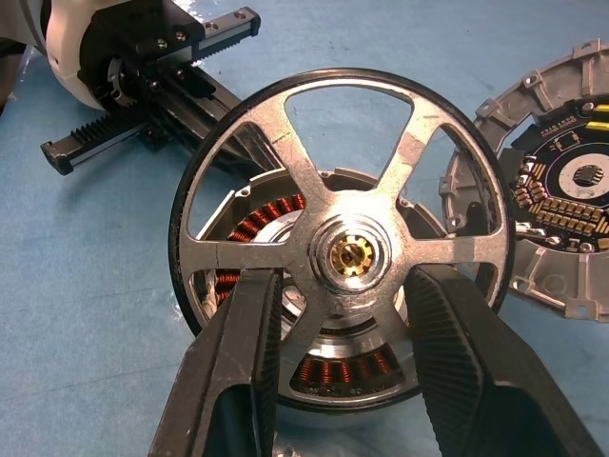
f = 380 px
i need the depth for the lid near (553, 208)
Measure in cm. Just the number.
12.6
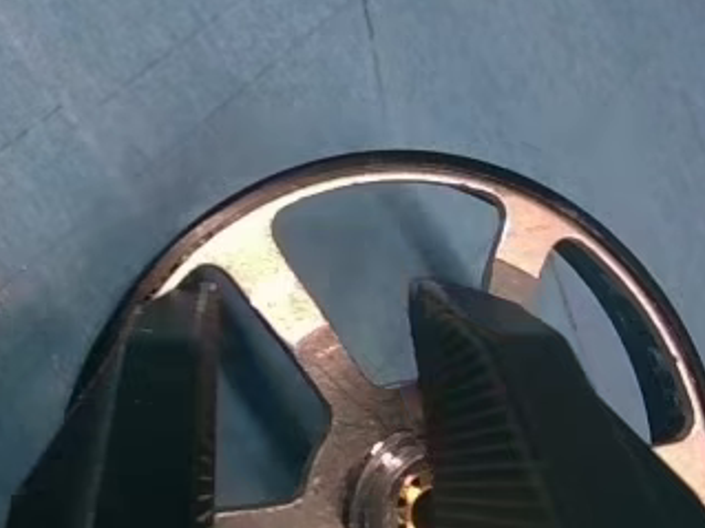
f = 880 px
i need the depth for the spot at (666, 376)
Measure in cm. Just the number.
11.3
